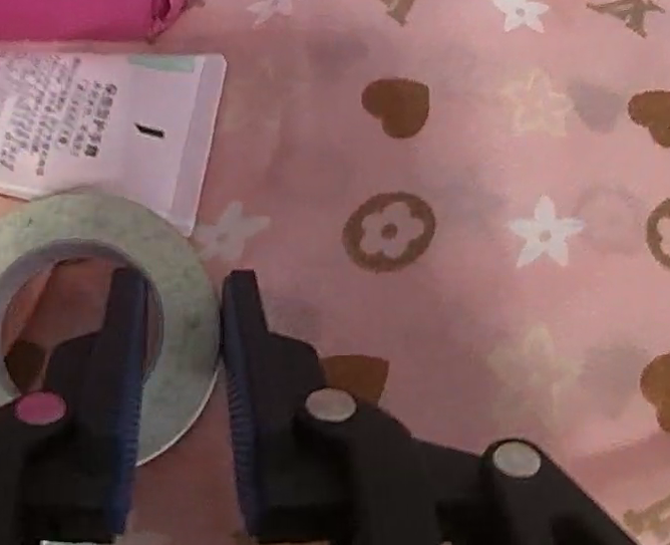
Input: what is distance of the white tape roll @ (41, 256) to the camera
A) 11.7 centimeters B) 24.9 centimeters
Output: A) 11.7 centimeters
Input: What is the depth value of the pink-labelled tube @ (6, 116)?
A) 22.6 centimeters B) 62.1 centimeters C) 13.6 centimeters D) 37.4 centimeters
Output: C) 13.6 centimeters
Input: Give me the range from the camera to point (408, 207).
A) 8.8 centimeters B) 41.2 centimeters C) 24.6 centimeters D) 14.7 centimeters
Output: D) 14.7 centimeters
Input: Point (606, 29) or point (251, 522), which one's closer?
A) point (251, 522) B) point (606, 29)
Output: A) point (251, 522)
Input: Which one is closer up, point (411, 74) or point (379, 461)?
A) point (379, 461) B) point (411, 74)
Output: A) point (379, 461)
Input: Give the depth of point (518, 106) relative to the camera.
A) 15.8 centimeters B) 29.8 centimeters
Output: A) 15.8 centimeters
